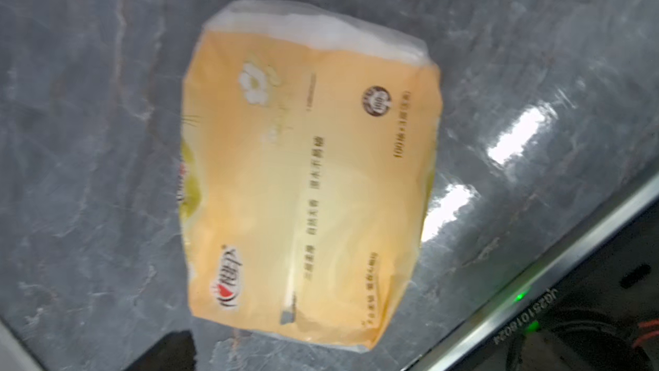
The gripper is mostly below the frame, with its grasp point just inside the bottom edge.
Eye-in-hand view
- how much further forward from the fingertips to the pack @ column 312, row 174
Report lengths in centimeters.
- In the gripper's forward direction, the gap from the tips to the pack @ column 312, row 174 measures 6.5 centimeters.
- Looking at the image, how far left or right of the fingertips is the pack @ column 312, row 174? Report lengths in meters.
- For the fingers to line up with the pack @ column 312, row 174, the hand should shift 0.022 meters left.
